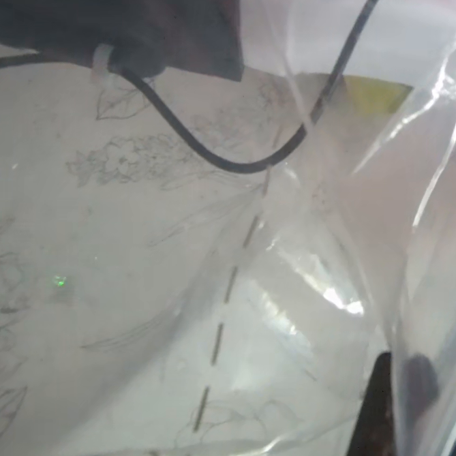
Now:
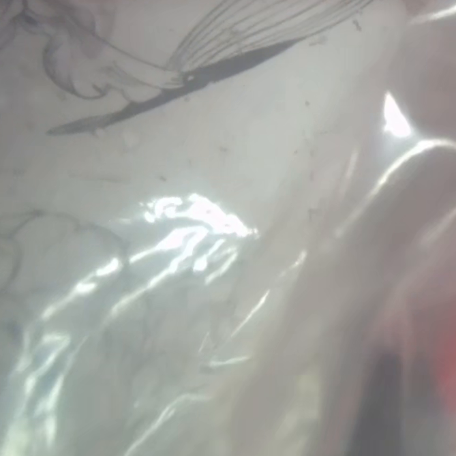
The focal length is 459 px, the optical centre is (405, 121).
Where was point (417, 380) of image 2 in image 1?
moved
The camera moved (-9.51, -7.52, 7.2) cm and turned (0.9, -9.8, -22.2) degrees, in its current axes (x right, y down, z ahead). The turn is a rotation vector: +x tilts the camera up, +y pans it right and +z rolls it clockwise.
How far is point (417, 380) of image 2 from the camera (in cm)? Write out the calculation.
In image 1: it moved, so can't triangulate
Estimated depth: about 8.4 cm
